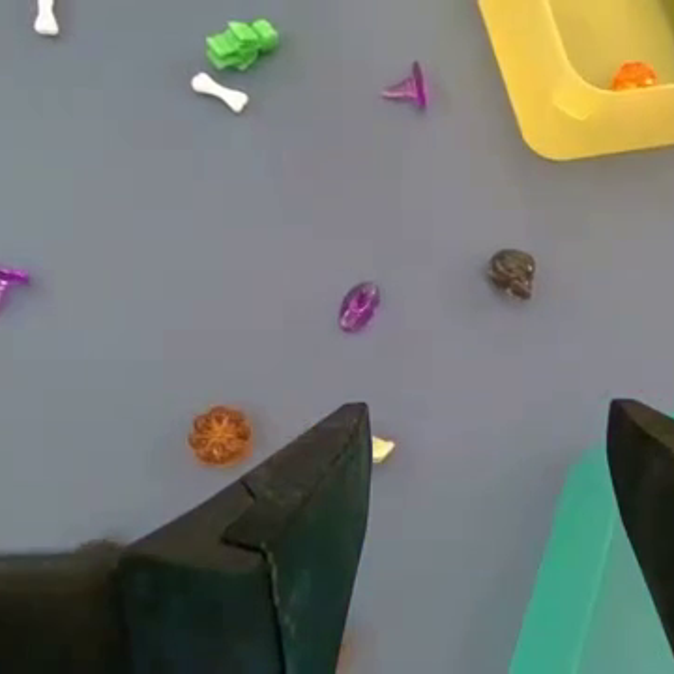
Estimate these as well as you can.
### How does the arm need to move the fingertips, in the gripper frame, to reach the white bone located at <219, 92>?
left: 10.7 cm; up: 6.2 cm; forward: 20.6 cm

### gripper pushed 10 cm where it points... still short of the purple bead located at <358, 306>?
yep

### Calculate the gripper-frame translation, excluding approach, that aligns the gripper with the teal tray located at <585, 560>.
right: 4.4 cm; down: 9.4 cm

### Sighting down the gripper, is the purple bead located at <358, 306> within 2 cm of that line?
nope

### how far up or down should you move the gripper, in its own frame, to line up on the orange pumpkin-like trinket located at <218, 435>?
down: 6.6 cm

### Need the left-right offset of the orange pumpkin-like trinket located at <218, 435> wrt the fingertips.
left: 9.4 cm

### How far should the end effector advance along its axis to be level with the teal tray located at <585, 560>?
approximately 7.8 cm

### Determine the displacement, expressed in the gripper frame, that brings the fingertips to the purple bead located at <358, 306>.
left: 4.2 cm; down: 2.7 cm; forward: 16.1 cm

